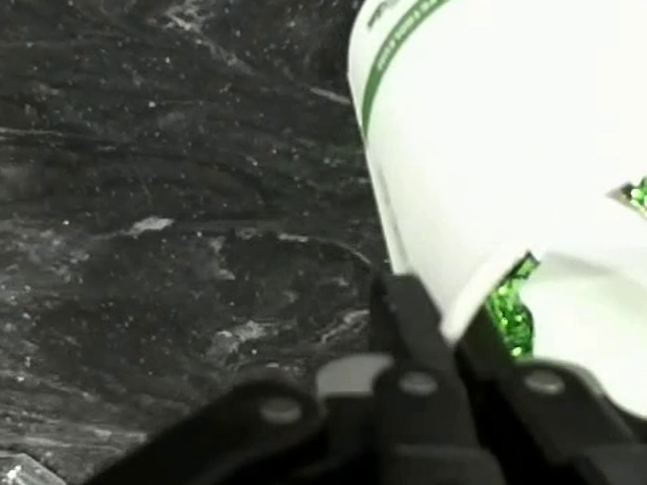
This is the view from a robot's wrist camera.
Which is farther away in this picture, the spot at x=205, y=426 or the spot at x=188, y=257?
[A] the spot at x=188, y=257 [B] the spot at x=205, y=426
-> A
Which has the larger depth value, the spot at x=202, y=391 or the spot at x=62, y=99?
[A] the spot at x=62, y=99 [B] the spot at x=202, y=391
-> B
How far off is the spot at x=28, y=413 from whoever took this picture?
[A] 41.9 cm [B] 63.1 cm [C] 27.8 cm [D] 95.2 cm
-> A
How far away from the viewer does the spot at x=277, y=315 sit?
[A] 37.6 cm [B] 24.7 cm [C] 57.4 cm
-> A
